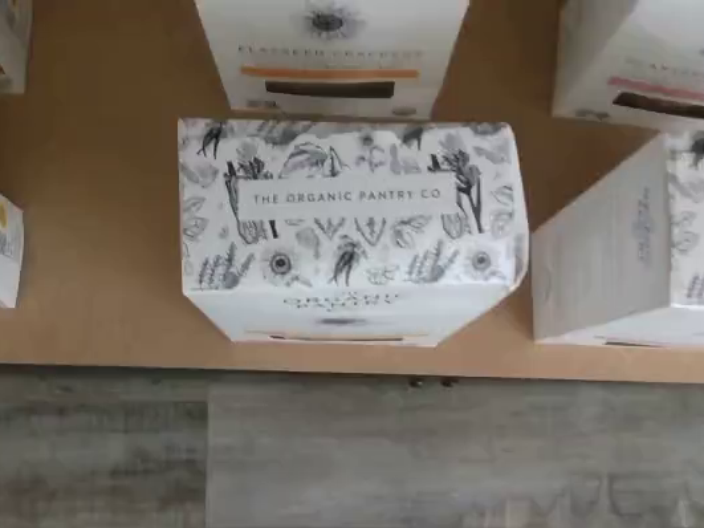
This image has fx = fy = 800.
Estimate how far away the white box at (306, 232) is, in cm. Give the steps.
True size ~ 12.2 cm
Edge pixels: (181, 230), (526, 236)
Size in the image = sqrt((526 - 181)**2 + (236 - 230)**2) = 345 px
Distance from the camera = focal length * true size / size in the image = 800 * 12.2 / 345 = 28.3 cm
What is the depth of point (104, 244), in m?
0.47
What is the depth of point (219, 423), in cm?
53.0
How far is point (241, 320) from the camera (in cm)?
35.6
